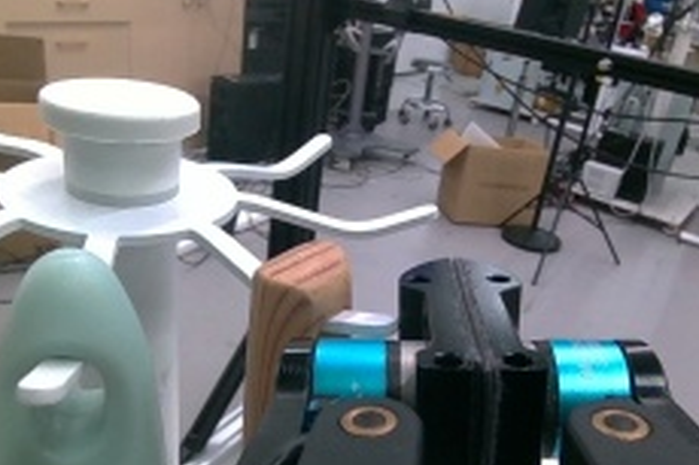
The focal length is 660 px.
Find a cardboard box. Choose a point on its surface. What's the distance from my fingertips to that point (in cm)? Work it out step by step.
Where the fingertips would meet: pixel (445, 328), depth ≈ 11.4 cm
Cardboard box: pixel (490, 186), depth ≈ 302.6 cm
Forward = object depth − fingertip depth = 302.6 − 11.4 = 291.2 cm
Right of the fingertips ≈ 45.4 cm
Down from the fingertips ≈ -45.6 cm
Distance = √(forward² + right² + down²) = √(291.2² + 45.4² + (-45.6)²) = 298.2 cm
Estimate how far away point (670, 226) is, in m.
3.448
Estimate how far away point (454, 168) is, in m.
3.041
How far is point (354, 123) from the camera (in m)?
3.892
